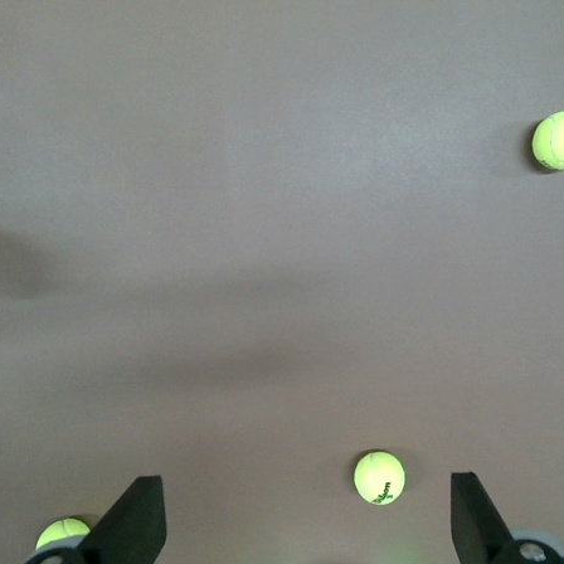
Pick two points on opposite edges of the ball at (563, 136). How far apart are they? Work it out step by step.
True span ~ 6.4 cm
Opposite edges: (563, 111), (563, 169)
Span in the image = 169 - 111 = 58 px
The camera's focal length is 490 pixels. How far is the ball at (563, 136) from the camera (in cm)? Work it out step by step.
Depth = focal length * true span / span in the image = 490 * 6.4 / 58 = 54.1 cm
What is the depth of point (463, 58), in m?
0.58
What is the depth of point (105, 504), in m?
0.69
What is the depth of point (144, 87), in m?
0.58
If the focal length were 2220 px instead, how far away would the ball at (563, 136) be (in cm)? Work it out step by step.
Depth = focal length * true span / span in the image = 2220 * 6.4 / 58 = 245.0 cm
